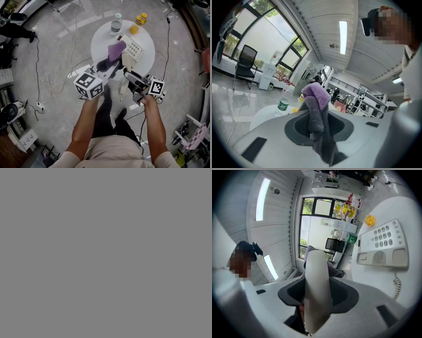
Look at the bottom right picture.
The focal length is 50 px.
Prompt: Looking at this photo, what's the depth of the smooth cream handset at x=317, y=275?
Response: 85 mm

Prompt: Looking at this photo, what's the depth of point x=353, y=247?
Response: 1521 mm

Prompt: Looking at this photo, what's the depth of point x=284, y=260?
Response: 2491 mm

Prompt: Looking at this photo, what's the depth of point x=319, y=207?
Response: 1858 mm

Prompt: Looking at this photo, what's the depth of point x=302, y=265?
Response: 3270 mm

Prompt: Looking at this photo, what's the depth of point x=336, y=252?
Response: 2327 mm

